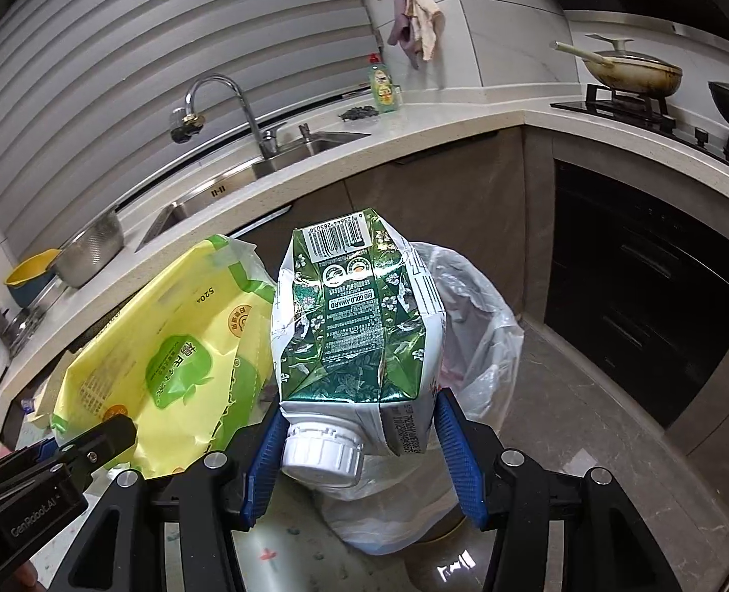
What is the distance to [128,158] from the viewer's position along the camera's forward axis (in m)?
0.784

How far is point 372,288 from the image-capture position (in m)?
0.142

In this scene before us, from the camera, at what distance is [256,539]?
14.5 cm

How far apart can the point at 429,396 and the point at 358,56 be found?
1.266m

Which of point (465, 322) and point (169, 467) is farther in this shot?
point (465, 322)

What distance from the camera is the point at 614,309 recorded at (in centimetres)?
65.5

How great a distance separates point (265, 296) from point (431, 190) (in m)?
0.571

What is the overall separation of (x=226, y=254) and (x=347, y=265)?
7.3 centimetres

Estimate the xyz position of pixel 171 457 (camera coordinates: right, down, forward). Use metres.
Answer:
(-0.093, 0.075, 0.116)

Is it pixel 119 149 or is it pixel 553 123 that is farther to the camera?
pixel 119 149

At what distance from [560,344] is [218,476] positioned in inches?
44.66

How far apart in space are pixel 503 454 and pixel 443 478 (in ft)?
0.559

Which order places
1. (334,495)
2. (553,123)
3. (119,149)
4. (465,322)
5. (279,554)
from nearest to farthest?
(279,554)
(334,495)
(465,322)
(553,123)
(119,149)

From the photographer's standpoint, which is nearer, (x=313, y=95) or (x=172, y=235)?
(x=172, y=235)

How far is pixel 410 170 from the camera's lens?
60.8cm

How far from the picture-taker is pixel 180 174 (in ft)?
2.911

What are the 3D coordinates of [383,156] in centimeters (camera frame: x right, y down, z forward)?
(3.5, -26.3, 55.8)

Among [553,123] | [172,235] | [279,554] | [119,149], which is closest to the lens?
[279,554]

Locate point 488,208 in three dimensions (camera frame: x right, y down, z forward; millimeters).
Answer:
(316, -227, 748)

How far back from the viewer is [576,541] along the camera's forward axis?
0.045 metres

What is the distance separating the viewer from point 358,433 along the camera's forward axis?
0.094 metres

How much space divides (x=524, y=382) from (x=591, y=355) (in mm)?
251

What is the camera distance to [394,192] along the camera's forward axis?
2.039ft
